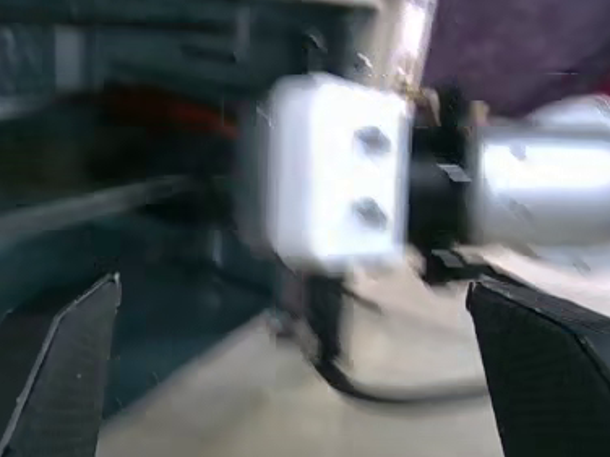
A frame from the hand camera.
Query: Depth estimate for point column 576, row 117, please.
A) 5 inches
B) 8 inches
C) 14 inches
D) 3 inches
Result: B
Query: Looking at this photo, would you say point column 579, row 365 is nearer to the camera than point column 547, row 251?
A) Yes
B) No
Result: A
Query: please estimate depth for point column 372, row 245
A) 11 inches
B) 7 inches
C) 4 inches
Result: B
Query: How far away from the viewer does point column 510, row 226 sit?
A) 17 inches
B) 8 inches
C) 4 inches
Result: B
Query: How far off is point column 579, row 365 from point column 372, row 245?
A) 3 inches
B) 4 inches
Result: B
